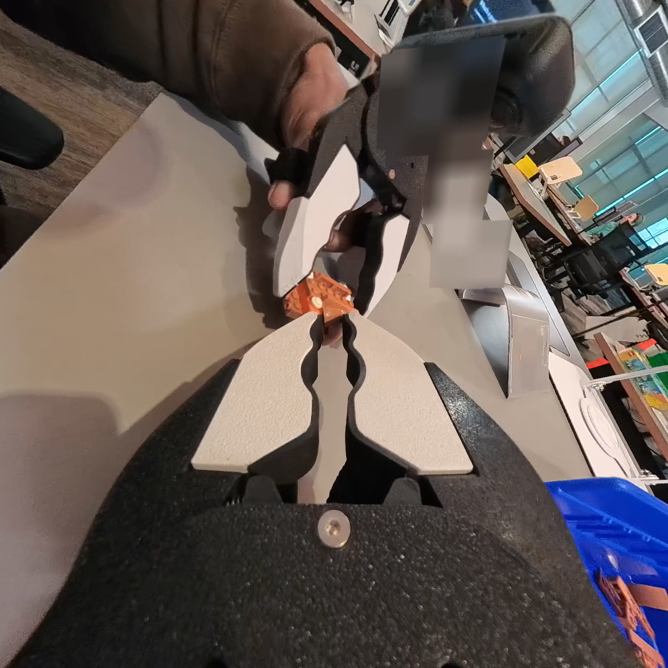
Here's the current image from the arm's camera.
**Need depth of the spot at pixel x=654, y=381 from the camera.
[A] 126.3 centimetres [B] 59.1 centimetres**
[A] 126.3 centimetres

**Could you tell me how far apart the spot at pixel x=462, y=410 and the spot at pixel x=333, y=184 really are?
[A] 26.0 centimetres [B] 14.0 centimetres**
[B] 14.0 centimetres

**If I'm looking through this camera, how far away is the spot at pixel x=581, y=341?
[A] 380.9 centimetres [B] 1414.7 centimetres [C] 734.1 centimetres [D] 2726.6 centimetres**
[A] 380.9 centimetres

